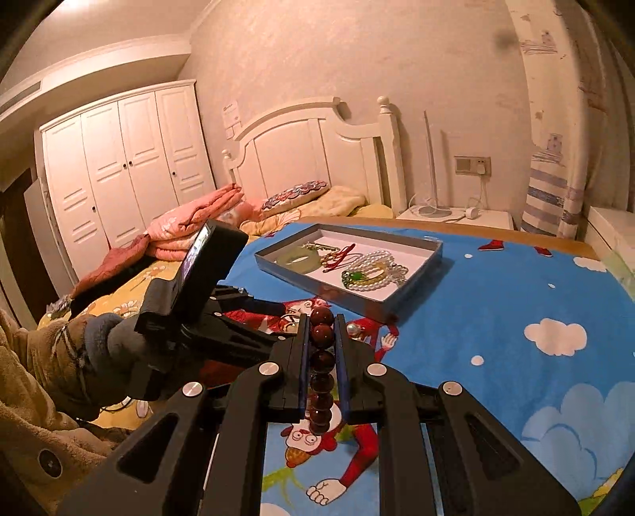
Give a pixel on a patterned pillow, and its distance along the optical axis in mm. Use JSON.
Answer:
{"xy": [296, 195], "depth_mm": 1156}

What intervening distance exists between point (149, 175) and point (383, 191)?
205.4 cm

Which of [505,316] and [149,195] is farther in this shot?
[149,195]

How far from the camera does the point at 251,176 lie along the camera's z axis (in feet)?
6.000

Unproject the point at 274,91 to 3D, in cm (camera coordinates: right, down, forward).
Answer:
(-30.0, -115.6, 134.9)

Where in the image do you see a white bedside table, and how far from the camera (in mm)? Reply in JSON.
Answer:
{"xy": [457, 217], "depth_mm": 882}

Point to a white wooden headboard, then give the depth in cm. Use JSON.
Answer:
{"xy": [314, 147], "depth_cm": 133.5}

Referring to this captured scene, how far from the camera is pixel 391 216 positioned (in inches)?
42.15

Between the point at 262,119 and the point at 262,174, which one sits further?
the point at 262,174

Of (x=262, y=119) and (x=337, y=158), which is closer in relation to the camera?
(x=337, y=158)

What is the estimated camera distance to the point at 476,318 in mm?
229

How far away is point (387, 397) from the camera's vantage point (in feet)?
0.205

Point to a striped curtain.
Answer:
[556,191]

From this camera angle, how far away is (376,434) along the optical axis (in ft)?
0.493

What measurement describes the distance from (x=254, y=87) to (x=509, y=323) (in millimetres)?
1957

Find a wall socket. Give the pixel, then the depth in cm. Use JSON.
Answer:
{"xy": [472, 166], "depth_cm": 87.6}

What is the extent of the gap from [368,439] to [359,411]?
0.127 meters

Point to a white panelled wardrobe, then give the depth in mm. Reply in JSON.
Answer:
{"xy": [119, 167], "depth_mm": 1535}

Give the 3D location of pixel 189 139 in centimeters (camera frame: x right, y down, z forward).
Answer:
(-130.2, -123.5, 199.6)

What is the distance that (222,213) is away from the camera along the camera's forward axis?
4.210ft

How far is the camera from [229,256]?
6.94 inches

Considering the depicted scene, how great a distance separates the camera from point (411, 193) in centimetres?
114.3
